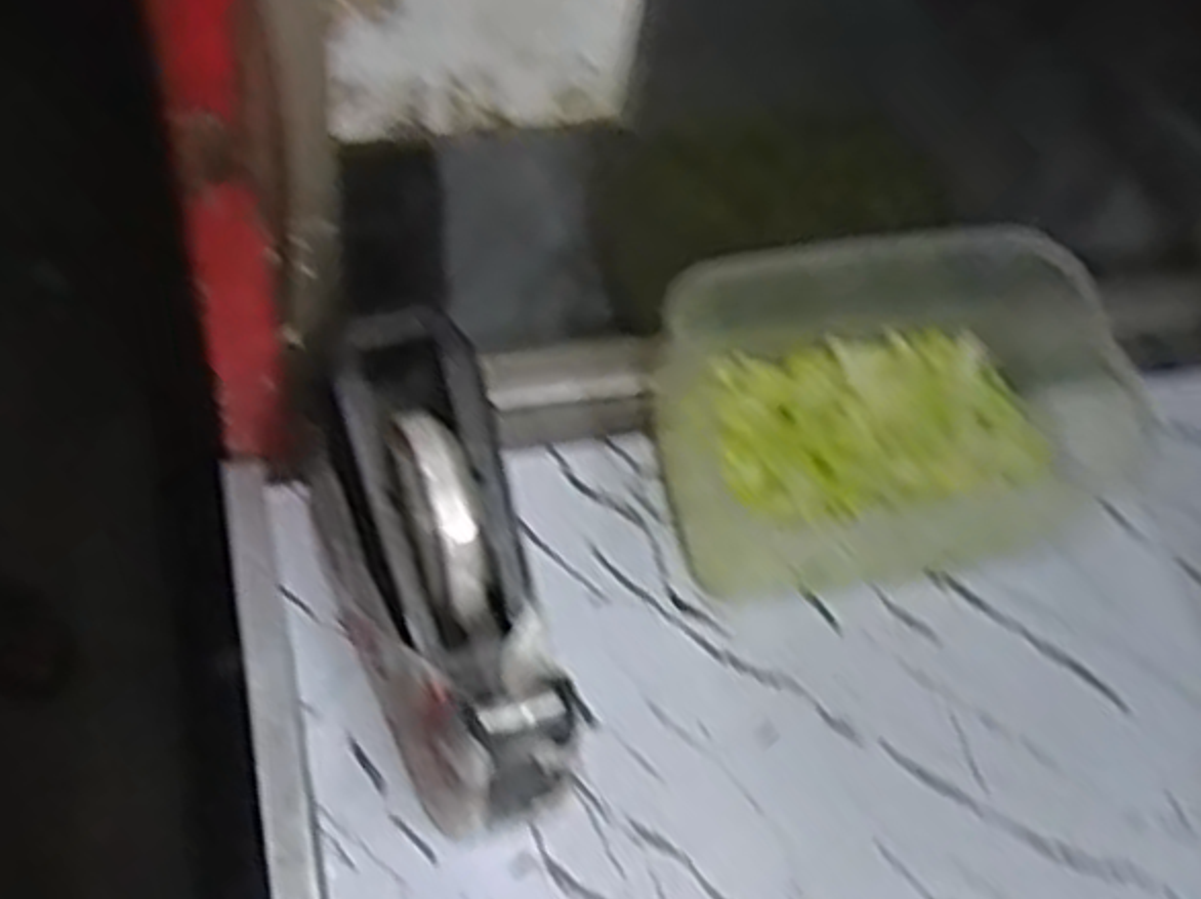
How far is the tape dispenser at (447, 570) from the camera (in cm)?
55.5
